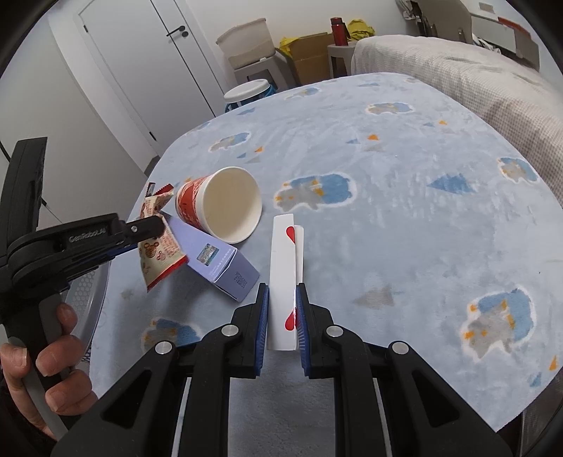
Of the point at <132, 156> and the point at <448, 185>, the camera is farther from the point at <132, 156>.
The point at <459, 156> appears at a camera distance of 18.5 cm.
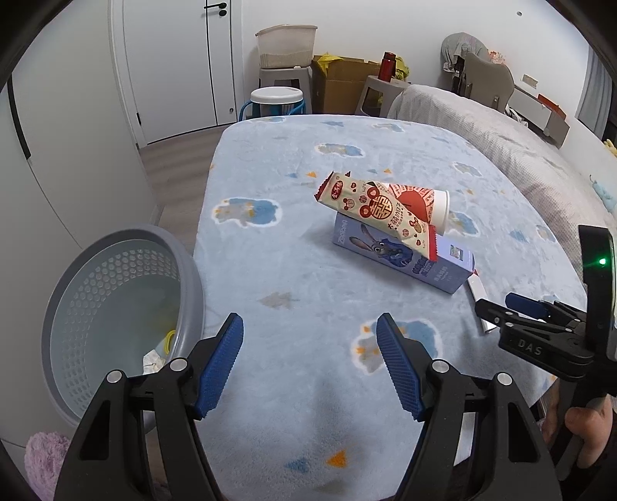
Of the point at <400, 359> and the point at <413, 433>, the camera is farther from the point at <413, 433>.
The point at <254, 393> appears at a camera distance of 16.4 cm.
